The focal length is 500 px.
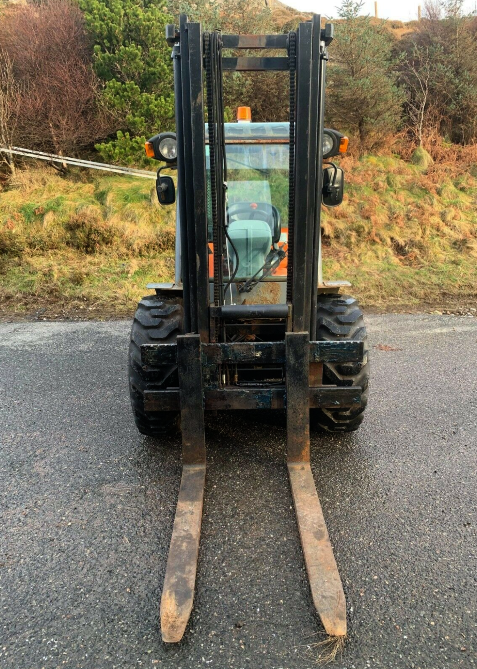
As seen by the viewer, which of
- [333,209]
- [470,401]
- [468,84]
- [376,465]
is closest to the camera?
[376,465]

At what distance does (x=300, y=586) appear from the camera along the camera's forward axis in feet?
7.94

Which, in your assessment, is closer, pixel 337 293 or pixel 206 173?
pixel 206 173

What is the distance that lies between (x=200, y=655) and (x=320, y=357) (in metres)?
1.78

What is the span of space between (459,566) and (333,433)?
5.09 ft

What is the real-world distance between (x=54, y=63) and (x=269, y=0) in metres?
17.5

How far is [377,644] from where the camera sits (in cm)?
212

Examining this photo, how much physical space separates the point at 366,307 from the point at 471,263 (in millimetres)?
3334

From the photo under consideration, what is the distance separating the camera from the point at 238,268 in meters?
3.63

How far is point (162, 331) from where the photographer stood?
3.65 metres

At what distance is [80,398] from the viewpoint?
16.1 ft

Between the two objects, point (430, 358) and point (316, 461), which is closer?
point (316, 461)

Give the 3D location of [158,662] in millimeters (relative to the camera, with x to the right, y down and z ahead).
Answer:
(-329, 1341, 2047)

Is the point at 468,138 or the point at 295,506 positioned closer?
the point at 295,506

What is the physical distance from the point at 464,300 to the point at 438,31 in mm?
13747

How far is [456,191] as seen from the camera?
14.1 metres

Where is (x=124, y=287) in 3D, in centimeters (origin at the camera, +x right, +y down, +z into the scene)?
(-222, -91, 976)

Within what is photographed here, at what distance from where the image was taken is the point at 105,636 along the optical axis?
218cm

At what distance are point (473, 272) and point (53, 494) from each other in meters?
9.83

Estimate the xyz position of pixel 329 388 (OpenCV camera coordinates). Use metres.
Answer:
(0.60, 0.35, 3.29)

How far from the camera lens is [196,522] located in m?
2.79

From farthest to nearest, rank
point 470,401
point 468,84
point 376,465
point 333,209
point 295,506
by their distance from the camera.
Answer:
point 468,84 > point 333,209 > point 470,401 > point 376,465 > point 295,506

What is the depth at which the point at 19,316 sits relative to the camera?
28.9 ft
